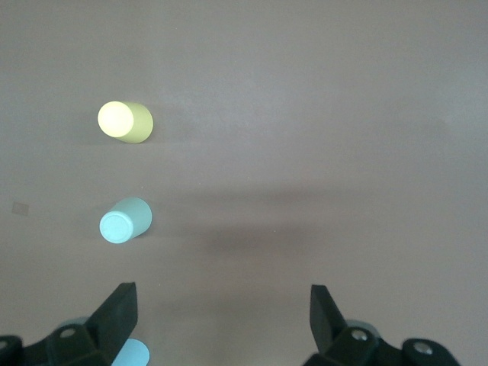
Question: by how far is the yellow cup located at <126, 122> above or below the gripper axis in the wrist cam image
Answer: That's 12.2 cm up, gripper frame.

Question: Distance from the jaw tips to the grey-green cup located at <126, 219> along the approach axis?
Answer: Around 32.3 cm to go.

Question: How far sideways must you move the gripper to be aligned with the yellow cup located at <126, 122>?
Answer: Approximately 17.7 cm to the left.

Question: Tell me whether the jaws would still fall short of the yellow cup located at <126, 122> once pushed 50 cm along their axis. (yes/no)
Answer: no

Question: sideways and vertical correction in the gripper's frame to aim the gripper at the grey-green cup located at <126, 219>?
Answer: Shift 18.4 cm to the left and 3.7 cm down.

